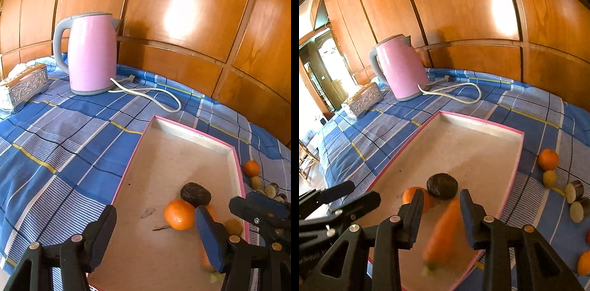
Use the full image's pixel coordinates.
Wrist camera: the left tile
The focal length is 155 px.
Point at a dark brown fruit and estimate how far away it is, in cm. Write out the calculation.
Pixel: (194, 194)
Edge pixels: (182, 186), (209, 203)
Size in pixels = sqrt((209 - 182)^2 + (203 - 186)^2) = 32 px
Actual size: about 4.4 cm
Distance = focal length * actual size / size in pixels = 155 * 4.4 / 32 = 21.3 cm
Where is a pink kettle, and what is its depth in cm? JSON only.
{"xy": [91, 54], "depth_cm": 28.5}
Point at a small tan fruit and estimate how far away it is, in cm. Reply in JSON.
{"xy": [233, 225], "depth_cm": 18.8}
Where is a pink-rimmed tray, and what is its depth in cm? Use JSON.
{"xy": [206, 140], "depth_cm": 30.4}
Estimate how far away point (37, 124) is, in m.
0.26
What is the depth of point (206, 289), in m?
0.14
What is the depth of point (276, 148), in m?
0.41
